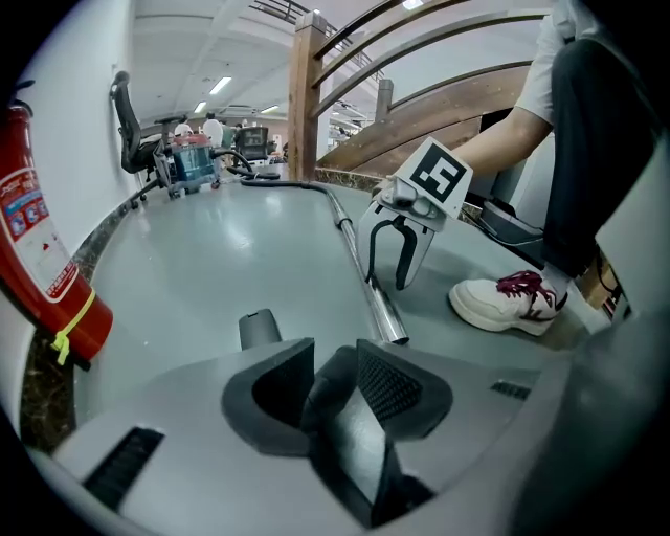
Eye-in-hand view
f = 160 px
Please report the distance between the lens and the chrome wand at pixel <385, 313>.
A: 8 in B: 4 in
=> A
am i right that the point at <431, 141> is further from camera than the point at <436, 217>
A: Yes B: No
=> B
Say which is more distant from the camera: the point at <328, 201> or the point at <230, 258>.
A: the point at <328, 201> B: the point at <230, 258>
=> A
